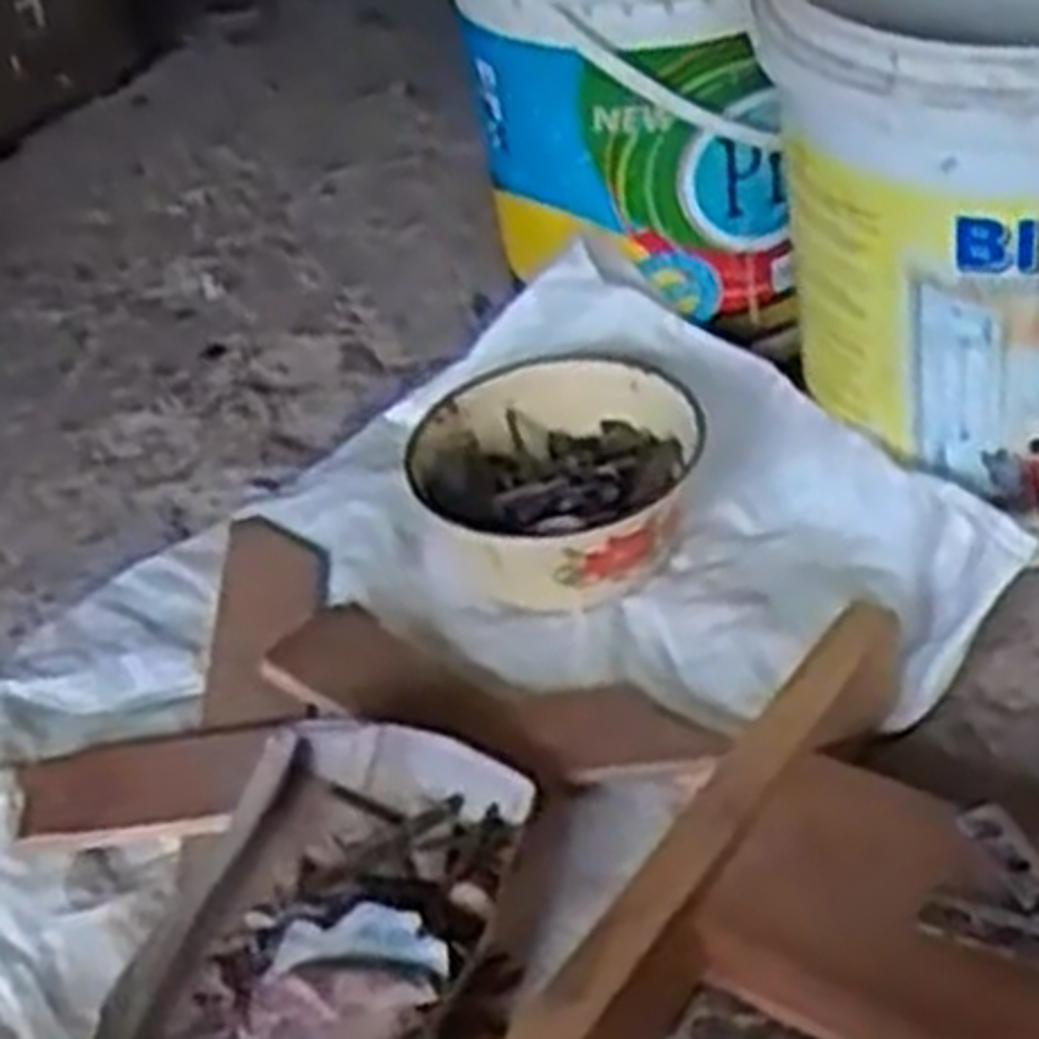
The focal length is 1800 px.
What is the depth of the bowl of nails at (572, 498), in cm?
114.4
